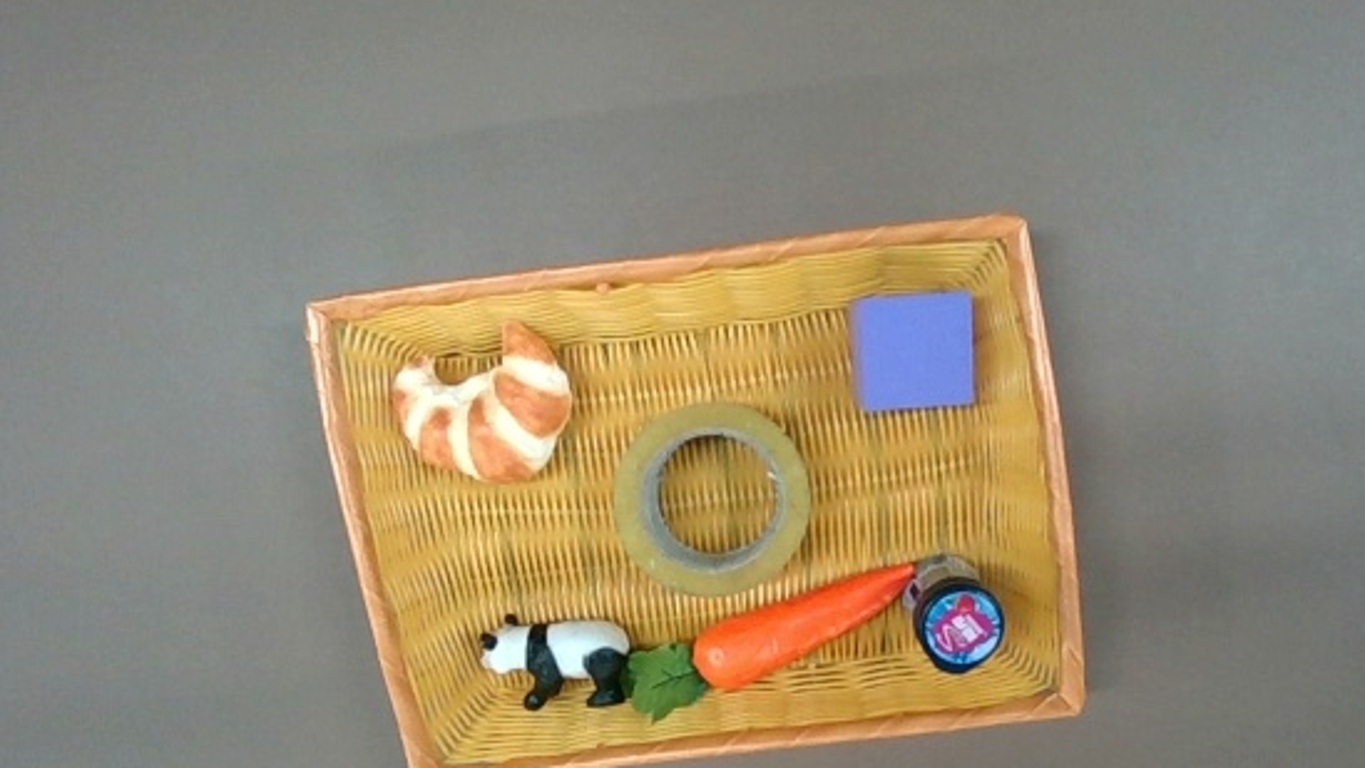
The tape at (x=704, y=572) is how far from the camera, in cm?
55 cm
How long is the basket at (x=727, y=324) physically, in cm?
40 cm
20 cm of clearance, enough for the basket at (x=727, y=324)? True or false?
false
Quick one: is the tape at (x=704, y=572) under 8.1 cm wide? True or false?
false
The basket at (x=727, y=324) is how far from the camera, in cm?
58 cm
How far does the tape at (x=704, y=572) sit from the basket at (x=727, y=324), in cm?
15 cm
